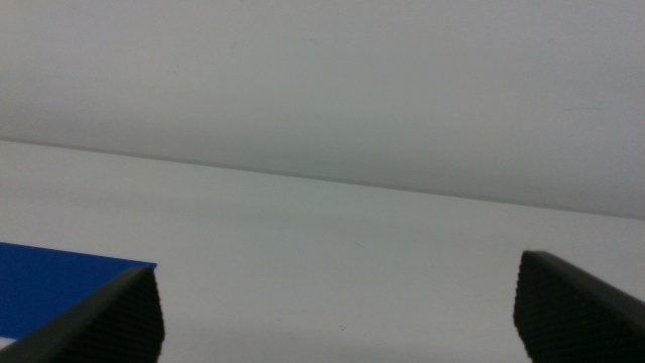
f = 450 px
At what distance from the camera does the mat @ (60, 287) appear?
about 0.384 m

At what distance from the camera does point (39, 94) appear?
about 0.650 m

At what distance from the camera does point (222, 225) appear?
about 0.502 m

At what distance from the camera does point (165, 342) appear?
about 0.346 m

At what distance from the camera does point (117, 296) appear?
about 0.103 m

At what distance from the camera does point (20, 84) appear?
about 0.645 m

